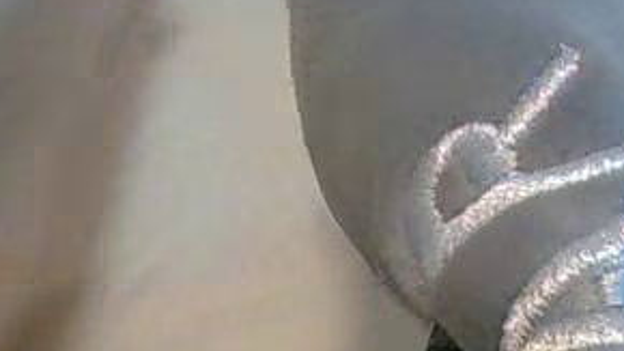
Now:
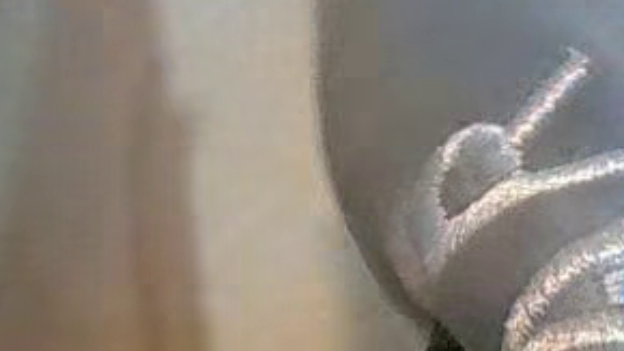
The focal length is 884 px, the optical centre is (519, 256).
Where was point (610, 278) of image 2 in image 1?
moved
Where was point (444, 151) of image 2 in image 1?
moved
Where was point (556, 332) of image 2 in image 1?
moved
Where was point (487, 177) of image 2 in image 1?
moved
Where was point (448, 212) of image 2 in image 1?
moved
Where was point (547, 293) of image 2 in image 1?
moved
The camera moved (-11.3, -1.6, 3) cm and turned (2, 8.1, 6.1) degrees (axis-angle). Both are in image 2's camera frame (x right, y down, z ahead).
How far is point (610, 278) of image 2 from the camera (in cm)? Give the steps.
Match in image 1: it moved, so can't triangulate
Depth ≈ 6.5 cm
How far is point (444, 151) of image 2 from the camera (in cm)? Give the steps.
Match in image 1: it moved, so can't triangulate
Depth ≈ 8.1 cm
